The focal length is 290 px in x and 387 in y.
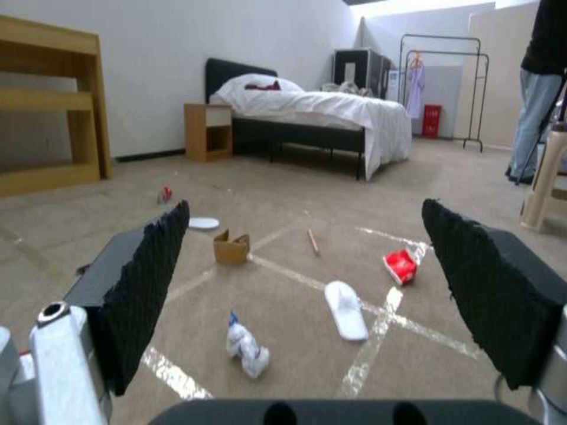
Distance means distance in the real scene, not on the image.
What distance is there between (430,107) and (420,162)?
2827mm

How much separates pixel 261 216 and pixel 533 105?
2.759 meters

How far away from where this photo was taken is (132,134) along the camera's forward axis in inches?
108.64

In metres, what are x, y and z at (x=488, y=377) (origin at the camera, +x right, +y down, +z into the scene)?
(0.510, 0.311, 0.719)

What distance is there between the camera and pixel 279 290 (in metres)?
1.013

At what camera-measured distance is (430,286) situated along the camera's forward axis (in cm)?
107.7

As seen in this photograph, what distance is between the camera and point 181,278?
3.457 feet

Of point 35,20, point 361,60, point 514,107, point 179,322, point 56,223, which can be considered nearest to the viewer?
point 179,322

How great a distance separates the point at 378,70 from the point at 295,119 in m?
3.984

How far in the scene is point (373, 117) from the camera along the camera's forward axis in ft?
7.936

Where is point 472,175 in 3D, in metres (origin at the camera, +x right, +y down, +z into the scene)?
(1.925, -0.284, 2.950)

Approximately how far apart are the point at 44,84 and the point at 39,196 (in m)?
0.825

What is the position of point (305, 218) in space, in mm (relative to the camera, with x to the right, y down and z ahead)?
(116, 24, 1638)

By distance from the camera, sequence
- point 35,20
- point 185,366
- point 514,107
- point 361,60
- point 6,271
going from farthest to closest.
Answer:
1. point 361,60
2. point 514,107
3. point 35,20
4. point 6,271
5. point 185,366

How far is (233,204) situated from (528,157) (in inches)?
108.88

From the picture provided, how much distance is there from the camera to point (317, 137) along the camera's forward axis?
273.6 cm

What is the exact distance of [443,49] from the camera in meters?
5.492

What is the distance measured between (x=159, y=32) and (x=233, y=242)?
2.486 m

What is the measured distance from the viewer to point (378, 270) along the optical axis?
1.167 meters

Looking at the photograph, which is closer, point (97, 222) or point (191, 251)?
point (191, 251)

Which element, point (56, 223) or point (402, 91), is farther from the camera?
point (402, 91)

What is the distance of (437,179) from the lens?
270.9cm

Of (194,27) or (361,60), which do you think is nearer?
(194,27)
